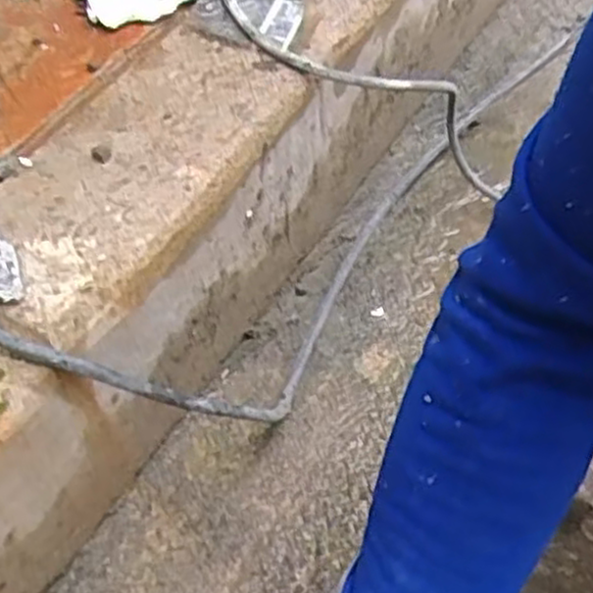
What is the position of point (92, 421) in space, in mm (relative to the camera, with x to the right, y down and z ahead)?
(-126, 79, 480)

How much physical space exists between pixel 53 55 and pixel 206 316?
0.210 meters

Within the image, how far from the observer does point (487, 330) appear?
0.302 m

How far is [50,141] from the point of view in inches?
20.04

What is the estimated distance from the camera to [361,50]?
593mm

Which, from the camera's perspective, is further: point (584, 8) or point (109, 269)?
point (584, 8)

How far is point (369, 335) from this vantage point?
2.098 feet

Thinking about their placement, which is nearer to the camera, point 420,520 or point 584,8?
point 420,520

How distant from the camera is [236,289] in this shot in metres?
0.582

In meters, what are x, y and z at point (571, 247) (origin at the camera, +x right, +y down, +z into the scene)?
(0.099, -0.017, 0.272)

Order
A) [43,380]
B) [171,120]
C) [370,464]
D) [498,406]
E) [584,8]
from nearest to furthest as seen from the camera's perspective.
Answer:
1. [498,406]
2. [43,380]
3. [171,120]
4. [370,464]
5. [584,8]

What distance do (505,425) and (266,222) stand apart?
315 mm

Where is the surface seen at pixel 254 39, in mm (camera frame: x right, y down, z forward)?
(-29, -181, 559)

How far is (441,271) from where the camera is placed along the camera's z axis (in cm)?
67.4

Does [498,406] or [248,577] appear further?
[248,577]

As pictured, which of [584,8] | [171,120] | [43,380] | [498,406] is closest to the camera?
[498,406]

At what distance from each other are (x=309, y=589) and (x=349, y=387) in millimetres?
161

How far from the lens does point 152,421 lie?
0.550 m

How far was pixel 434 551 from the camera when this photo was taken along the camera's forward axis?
1.037 feet

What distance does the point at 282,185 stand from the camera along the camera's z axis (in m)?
0.575

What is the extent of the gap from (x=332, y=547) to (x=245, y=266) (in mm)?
215

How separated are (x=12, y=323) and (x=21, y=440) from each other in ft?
0.215

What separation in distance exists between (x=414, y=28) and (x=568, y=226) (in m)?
0.443
